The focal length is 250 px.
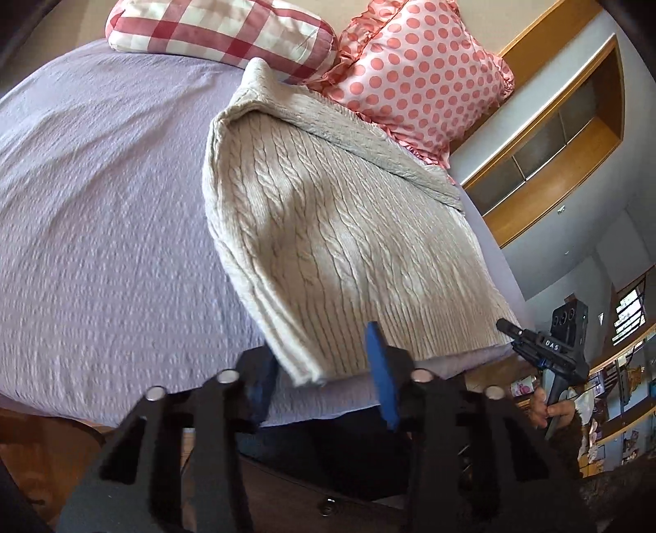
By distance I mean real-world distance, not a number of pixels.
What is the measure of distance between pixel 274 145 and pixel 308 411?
8.81 inches

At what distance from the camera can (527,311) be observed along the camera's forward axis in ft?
1.834

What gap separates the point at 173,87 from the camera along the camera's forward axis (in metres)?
0.188

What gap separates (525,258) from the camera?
1.719 m

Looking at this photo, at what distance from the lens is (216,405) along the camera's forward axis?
2.46 inches

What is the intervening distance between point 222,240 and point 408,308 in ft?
0.500

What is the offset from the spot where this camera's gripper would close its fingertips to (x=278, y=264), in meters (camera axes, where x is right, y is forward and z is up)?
(-0.028, 0.014, 0.037)

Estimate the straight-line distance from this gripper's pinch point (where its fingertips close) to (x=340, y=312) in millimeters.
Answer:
26

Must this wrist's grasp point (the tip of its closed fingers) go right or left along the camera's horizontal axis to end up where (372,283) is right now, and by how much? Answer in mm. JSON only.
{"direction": "right", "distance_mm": 34}

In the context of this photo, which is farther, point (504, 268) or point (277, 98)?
point (504, 268)

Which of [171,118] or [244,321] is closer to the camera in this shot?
[244,321]

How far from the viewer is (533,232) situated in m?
1.408

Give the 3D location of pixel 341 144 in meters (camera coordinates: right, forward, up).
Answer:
(0.020, 0.312, 0.168)

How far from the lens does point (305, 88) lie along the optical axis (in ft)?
1.229

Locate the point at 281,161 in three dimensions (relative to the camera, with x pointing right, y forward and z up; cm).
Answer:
(-4.1, 20.8, 9.5)

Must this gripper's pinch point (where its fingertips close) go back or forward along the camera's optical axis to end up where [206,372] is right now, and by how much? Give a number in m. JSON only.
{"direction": "back", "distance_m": 0.031}

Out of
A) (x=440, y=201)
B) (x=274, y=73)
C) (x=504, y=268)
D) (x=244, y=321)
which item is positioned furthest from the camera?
(x=504, y=268)

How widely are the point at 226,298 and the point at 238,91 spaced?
0.837 ft

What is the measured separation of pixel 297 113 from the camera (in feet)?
0.907

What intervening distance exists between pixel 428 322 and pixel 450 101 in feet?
1.905

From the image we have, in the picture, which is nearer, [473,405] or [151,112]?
[473,405]

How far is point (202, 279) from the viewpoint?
0.123 metres

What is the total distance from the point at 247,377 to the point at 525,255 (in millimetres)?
2361

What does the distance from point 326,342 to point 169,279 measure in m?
0.093

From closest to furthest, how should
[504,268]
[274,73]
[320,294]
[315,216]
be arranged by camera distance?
[320,294] < [315,216] < [274,73] < [504,268]

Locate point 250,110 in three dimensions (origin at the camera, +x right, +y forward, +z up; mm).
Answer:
(-80, 218, 165)

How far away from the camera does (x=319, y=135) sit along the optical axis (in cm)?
29.0
